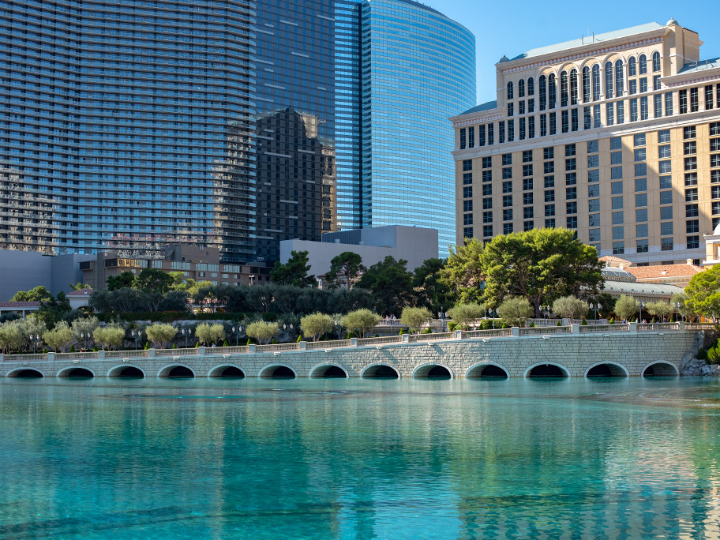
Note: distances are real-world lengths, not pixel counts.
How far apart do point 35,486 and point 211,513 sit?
28.0 ft

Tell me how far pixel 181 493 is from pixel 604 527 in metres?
14.3

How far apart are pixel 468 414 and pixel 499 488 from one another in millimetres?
22690

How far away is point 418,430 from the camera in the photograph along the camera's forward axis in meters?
45.0

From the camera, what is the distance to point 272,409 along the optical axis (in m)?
58.1

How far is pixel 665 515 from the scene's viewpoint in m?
25.3

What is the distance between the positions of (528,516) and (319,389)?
168ft

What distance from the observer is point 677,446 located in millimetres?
37897

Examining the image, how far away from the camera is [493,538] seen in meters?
23.3

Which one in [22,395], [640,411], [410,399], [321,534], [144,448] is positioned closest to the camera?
[321,534]

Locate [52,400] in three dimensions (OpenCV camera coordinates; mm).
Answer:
(-24839, 10564, 68360)

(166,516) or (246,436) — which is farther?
(246,436)

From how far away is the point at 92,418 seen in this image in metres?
53.6

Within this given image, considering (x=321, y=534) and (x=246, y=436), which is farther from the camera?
(x=246, y=436)

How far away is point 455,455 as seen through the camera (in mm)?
36431

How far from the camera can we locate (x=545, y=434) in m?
42.6

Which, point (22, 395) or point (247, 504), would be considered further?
point (22, 395)

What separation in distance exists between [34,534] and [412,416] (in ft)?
99.2

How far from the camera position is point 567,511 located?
1019 inches

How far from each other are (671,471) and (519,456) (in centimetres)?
644

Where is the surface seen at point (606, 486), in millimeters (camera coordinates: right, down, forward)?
(8659, 7609, 29513)

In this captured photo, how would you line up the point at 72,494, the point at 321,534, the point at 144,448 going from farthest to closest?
1. the point at 144,448
2. the point at 72,494
3. the point at 321,534

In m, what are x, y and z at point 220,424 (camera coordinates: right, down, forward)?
(-8.17, 9.06, 49.55)
